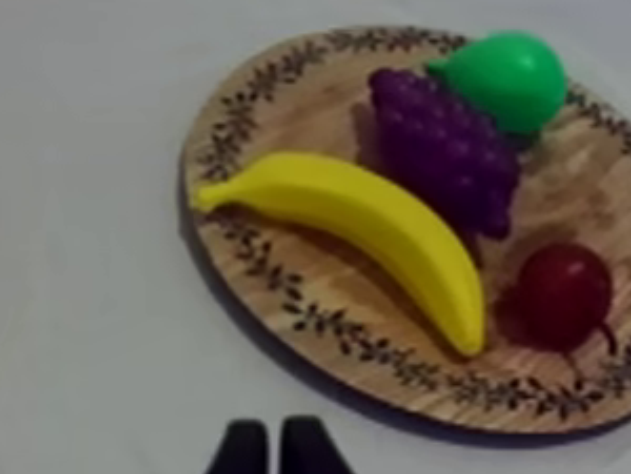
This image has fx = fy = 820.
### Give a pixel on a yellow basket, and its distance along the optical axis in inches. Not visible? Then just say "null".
null

